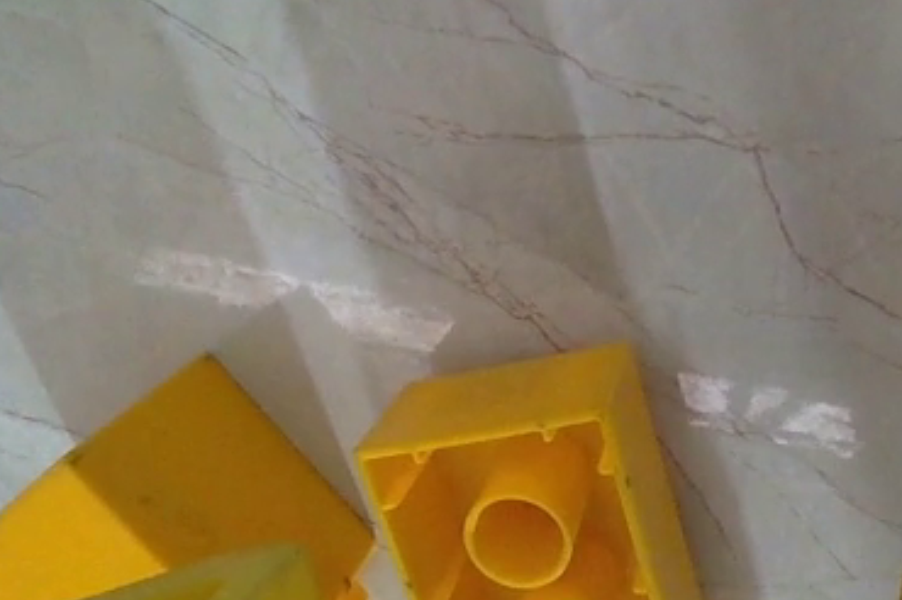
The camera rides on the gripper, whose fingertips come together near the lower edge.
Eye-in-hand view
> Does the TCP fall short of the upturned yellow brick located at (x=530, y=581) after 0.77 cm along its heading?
Yes.
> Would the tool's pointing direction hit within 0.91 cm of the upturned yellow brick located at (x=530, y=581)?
No.
